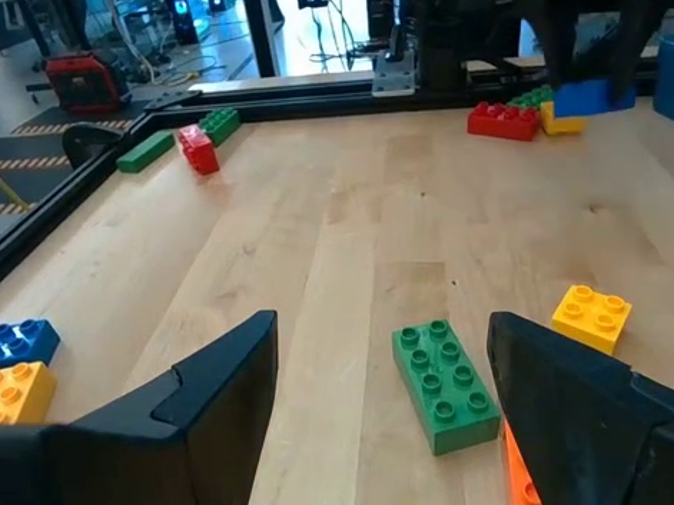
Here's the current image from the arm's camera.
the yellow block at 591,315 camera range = 24.3 centimetres
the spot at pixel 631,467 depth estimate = 6.0 centimetres
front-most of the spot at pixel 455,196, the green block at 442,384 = the green block at 442,384
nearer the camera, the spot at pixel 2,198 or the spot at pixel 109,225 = the spot at pixel 109,225
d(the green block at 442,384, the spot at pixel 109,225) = 33.7 centimetres
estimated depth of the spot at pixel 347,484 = 20.7 centimetres
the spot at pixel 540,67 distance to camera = 55.2 centimetres
